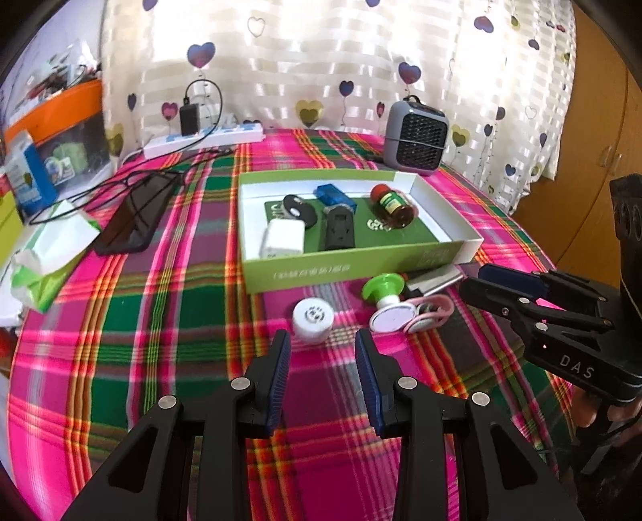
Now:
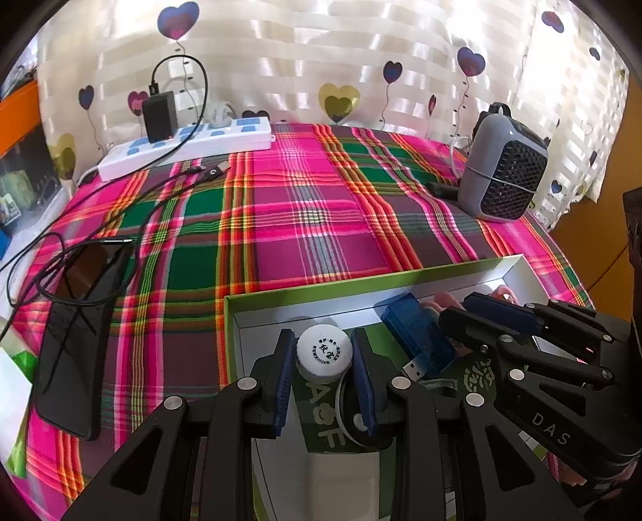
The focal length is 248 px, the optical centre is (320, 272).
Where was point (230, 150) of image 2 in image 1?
[236, 142]
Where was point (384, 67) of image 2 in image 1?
[340, 85]
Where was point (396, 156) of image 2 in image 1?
[347, 144]
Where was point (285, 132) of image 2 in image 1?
[272, 133]
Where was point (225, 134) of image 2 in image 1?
[233, 131]
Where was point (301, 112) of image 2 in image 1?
[283, 121]
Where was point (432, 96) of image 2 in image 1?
[379, 103]
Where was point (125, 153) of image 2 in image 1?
[164, 141]
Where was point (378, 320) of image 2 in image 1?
[315, 198]
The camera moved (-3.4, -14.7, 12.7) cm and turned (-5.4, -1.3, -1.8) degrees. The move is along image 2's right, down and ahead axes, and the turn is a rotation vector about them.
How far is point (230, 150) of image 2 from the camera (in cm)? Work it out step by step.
Match in image 1: (236, 142)
Lens distortion: too large to triangulate
Depth by eye: about 27.2 cm
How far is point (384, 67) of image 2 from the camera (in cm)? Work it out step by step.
Match in image 1: (340, 85)
Lens distortion: too large to triangulate
Depth by eye: about 29.5 cm
